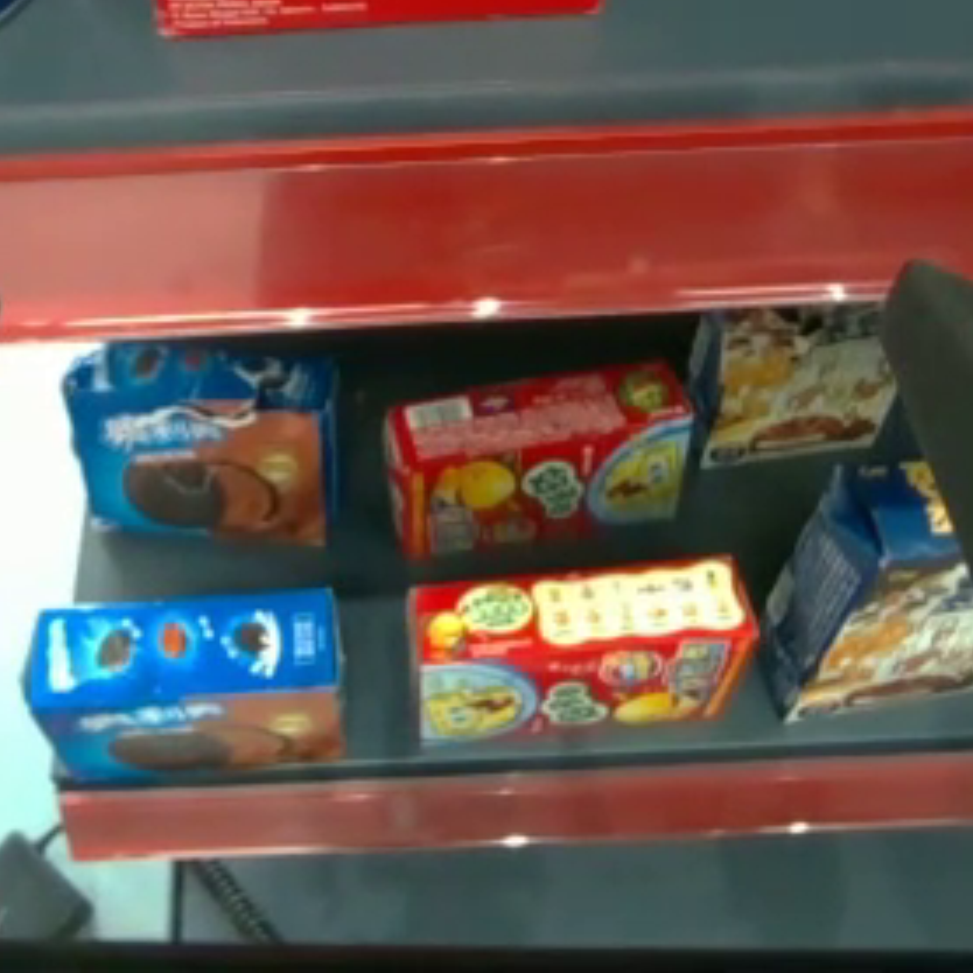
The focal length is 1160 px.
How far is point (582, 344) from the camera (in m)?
0.624
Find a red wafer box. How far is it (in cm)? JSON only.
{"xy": [544, 460], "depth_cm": 57.6}
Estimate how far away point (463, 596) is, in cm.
52.0
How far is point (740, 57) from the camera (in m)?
0.239
